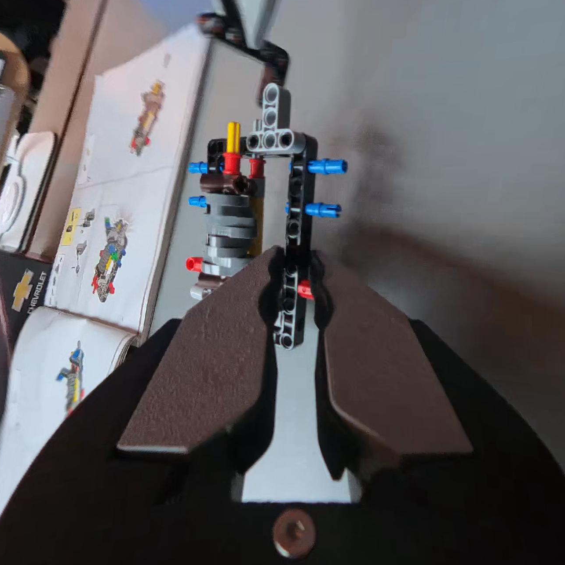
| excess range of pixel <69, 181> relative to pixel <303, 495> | 27.1 cm |
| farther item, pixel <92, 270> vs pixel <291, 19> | pixel <92, 270> |
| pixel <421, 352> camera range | 8.3 cm |
